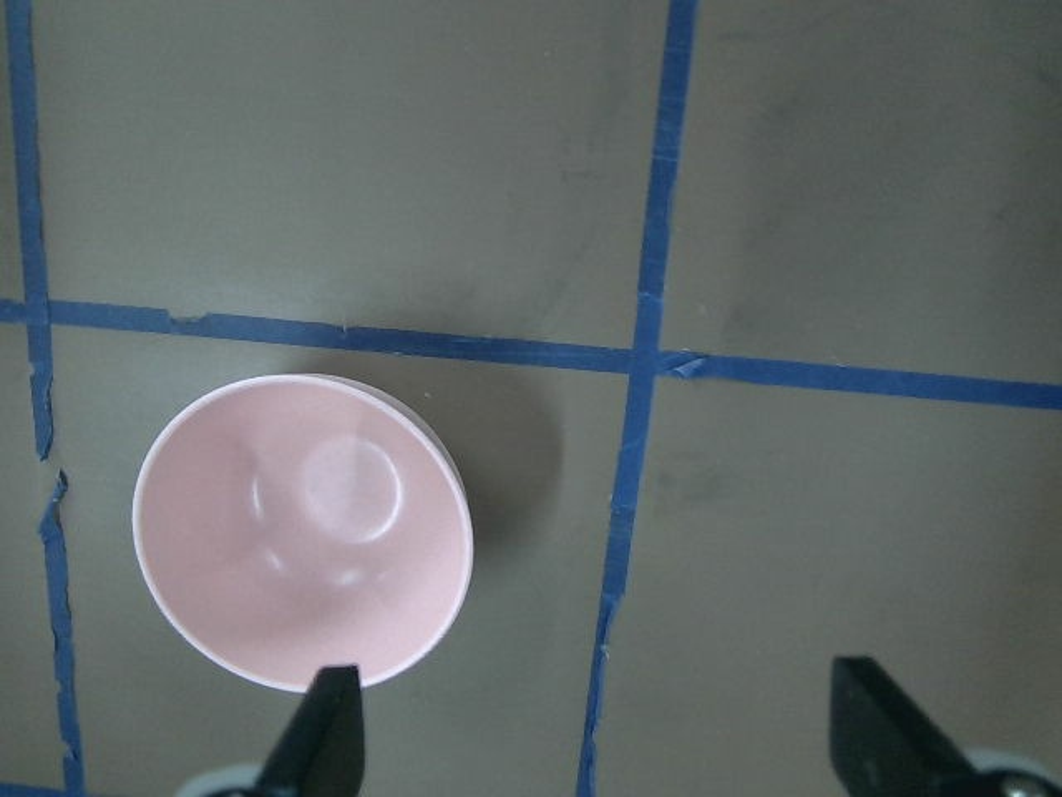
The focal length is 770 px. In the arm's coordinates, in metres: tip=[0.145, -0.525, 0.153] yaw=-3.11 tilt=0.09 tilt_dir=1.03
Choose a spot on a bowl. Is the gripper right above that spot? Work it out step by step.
Bowl: pixel (304, 527)
Where the gripper would land: (584, 475)
Gap right in the image ≈ -0.119 m
Gap up in the image ≈ -0.022 m
Image right, in the arm's axes = (cos(yaw), sin(yaw)) = (cos(-3.11), sin(-3.11)) = (-1.000, -0.032)
Image up, in the arm's axes = (-sin(yaw), cos(yaw)) = (0.032, -1.000)
Move = gap right × image right + gap up × image up = -0.119 × (-1.000, -0.032) + (-0.022) × (0.032, -1.000) = (0.118, 0.026) m
Goal = tip + move = (0.145, -0.525) + (0.118, 0.026) = (0.263, -0.499) m
Distance to move = √(0.118² + 0.026²) = 0.121 m
Lined up (within 0.02 m)? 0.121 ≥ 0.02, so no
